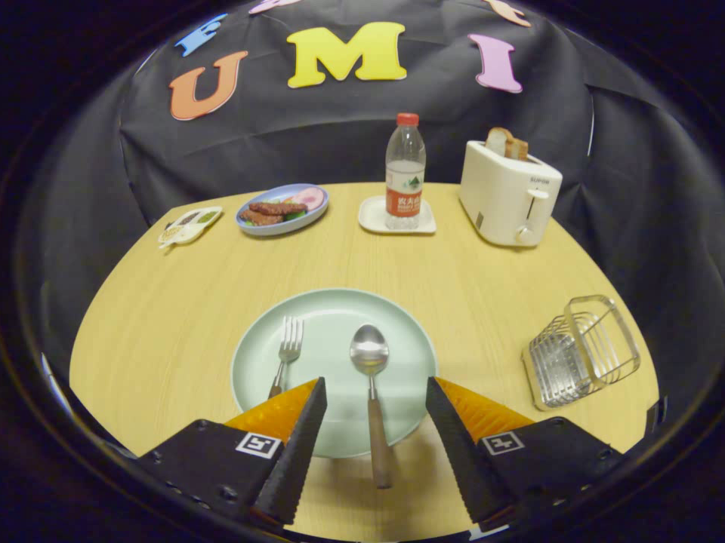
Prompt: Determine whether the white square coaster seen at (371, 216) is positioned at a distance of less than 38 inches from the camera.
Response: Yes.

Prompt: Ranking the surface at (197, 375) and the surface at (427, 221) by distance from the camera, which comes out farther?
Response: The surface at (427, 221).

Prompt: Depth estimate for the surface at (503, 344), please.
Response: 9.6 inches.

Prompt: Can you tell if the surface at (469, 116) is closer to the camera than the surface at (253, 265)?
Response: No.

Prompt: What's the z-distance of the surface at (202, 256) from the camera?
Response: 16.3 inches.

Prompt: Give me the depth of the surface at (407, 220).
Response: 16.2 inches.

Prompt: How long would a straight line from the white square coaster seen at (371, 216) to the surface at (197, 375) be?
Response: 16.7 inches.

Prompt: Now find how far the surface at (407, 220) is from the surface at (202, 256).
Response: 16.1 inches.

